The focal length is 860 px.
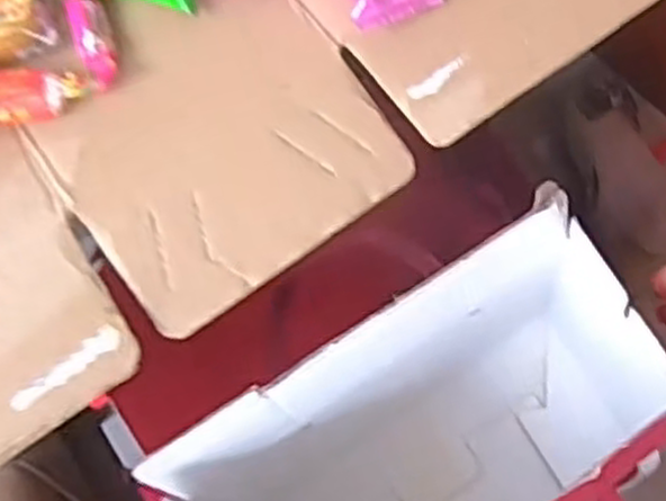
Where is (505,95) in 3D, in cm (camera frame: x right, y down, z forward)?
(8.3, -7.4, 40.0)

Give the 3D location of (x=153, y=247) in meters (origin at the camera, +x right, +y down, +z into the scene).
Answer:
(-0.077, -0.004, 0.403)

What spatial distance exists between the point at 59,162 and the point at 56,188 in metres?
0.012

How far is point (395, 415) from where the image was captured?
0.686m

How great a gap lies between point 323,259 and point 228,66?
0.198m

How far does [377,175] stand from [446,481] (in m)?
0.339

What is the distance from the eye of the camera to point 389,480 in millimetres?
678

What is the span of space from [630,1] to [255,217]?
0.217 meters

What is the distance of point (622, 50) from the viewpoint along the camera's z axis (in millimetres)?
930

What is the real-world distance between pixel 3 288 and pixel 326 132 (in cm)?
15.0

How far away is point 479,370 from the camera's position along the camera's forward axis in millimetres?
683

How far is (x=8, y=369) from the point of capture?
15.25 inches

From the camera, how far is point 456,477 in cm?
67.2

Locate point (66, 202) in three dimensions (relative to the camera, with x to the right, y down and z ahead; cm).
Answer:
(-11.3, -2.4, 40.3)

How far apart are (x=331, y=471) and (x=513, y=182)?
28.0cm

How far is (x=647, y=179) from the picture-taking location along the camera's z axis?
0.773 meters

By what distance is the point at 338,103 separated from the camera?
16.26 inches

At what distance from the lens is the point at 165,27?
426 mm
